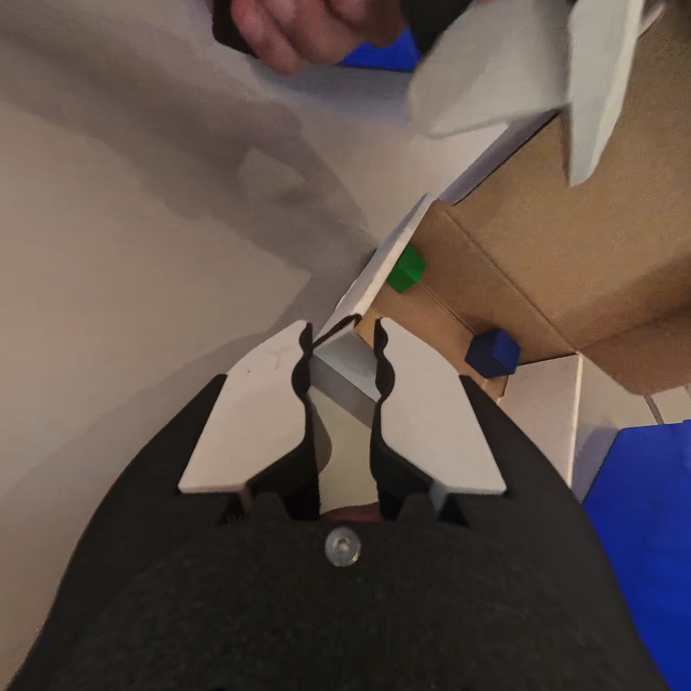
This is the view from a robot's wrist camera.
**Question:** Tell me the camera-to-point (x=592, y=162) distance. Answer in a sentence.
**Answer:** The distance from the camera to point (x=592, y=162) is 101 mm.

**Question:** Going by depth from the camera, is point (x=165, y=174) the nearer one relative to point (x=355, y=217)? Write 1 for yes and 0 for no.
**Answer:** 1

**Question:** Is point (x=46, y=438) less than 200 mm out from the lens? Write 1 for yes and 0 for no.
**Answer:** 1

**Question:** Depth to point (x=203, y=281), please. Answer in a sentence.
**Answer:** The depth of point (x=203, y=281) is 148 mm.

